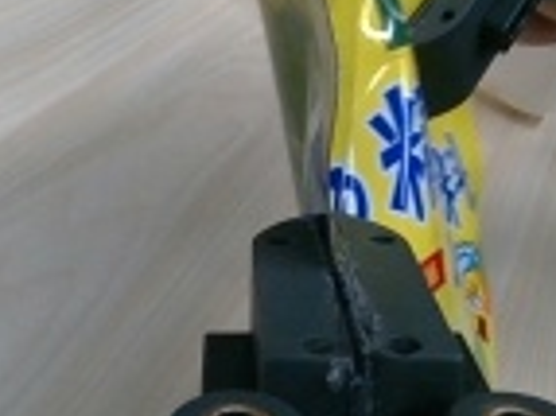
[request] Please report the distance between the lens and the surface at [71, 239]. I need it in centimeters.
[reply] 27.5 centimeters.
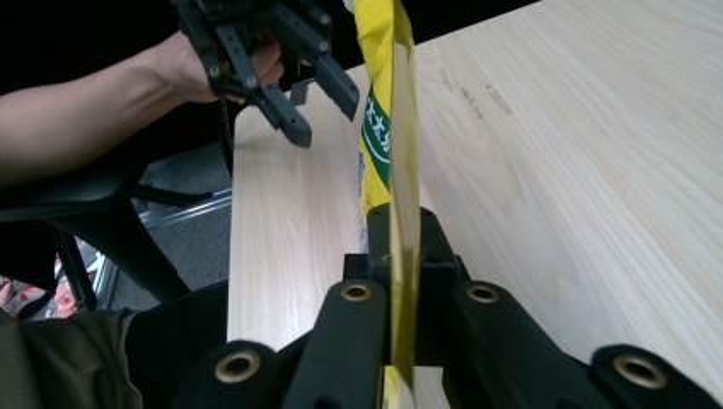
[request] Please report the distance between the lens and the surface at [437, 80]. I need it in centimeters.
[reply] 40.8 centimeters.
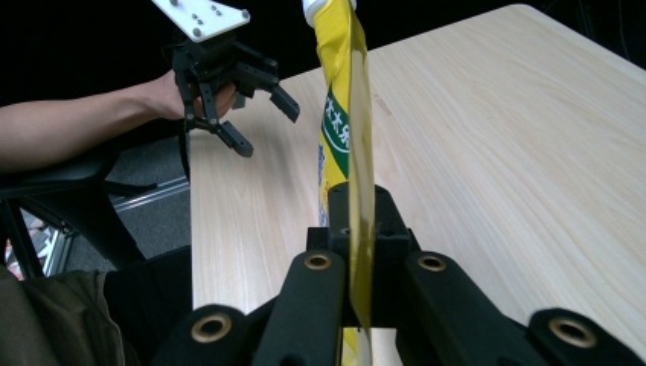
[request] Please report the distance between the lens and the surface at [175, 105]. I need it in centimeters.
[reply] 38.6 centimeters.
